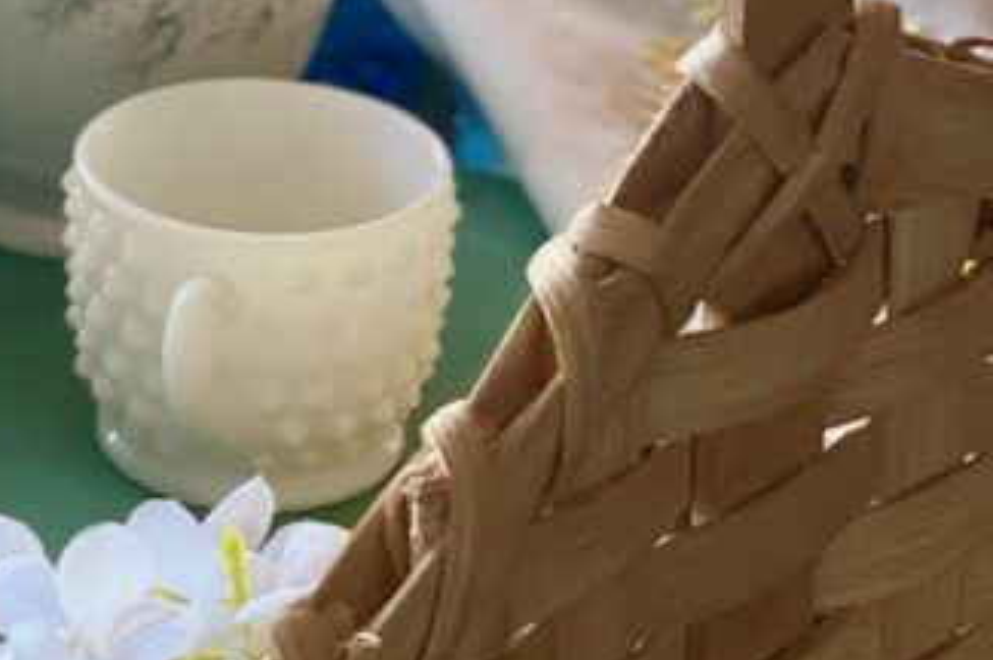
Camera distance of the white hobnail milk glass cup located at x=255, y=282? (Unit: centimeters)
Depth: 94.3 cm.
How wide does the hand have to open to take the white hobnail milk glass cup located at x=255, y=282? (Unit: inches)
Close to 2.8 in.
